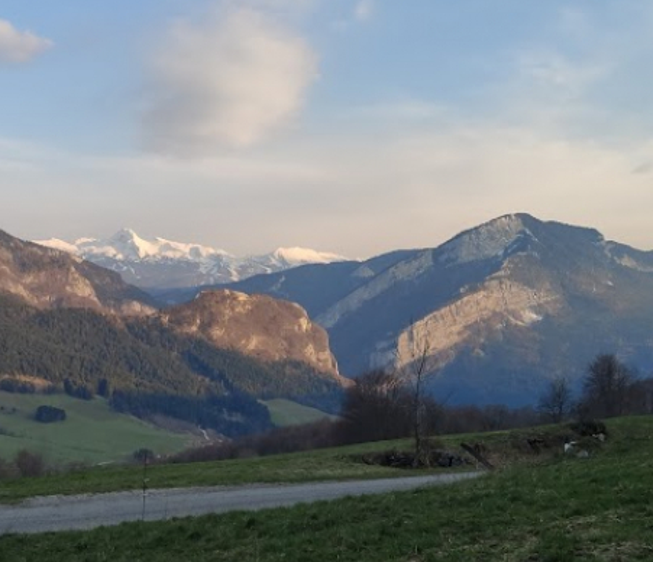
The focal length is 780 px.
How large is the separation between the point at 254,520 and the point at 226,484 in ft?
47.7

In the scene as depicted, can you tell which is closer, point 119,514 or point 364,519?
point 364,519

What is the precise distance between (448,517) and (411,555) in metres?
3.11

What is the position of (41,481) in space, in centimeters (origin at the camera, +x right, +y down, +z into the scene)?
(-1446, 1020, 3829)

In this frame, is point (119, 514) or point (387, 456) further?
point (387, 456)

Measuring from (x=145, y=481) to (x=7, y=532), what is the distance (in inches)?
544

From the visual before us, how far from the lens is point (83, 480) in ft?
125

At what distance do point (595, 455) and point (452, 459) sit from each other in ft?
34.1

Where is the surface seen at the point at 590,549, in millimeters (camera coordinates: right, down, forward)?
(4725, 4865, 14375)

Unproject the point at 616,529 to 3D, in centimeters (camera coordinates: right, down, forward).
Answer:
(557, 483, 1548)

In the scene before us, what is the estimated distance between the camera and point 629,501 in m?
17.9

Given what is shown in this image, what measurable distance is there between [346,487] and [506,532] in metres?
16.8

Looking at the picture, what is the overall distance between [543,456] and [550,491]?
89.5 feet

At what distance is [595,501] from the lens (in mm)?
18027

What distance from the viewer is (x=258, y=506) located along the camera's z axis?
25.9 meters

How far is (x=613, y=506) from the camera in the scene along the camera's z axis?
57.7ft

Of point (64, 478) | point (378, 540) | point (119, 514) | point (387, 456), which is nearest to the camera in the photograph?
point (378, 540)

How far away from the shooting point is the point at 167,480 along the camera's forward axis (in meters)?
35.8

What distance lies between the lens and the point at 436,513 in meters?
18.6

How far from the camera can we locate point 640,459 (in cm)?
2588

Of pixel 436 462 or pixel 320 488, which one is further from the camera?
pixel 436 462

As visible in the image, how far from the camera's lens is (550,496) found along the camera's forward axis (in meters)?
19.3

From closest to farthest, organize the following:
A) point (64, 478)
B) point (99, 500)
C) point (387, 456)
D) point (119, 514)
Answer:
1. point (119, 514)
2. point (99, 500)
3. point (64, 478)
4. point (387, 456)
